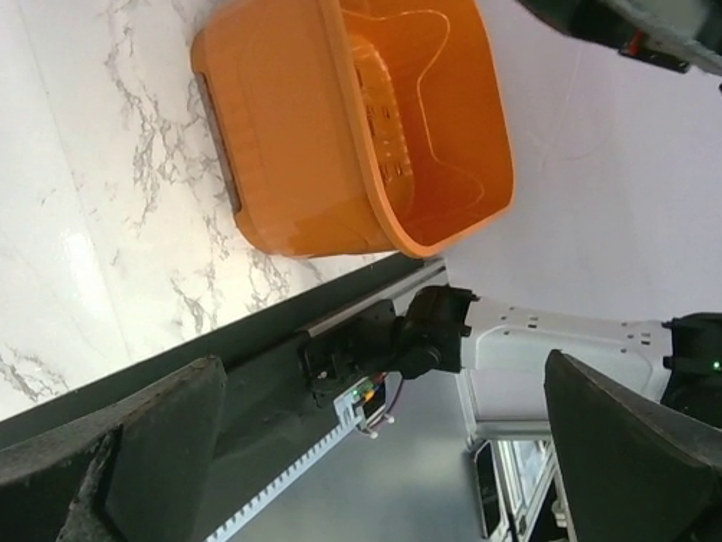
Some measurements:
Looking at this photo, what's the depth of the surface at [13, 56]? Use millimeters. approximately 382 millimeters
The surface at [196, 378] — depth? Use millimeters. approximately 128 millimeters
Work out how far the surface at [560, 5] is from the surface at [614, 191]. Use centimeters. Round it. approximately 52 centimeters
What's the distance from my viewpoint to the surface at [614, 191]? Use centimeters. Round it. approximately 77 centimeters
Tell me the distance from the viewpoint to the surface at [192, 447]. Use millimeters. approximately 124 millimeters
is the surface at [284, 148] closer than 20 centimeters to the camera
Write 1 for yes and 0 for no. 0
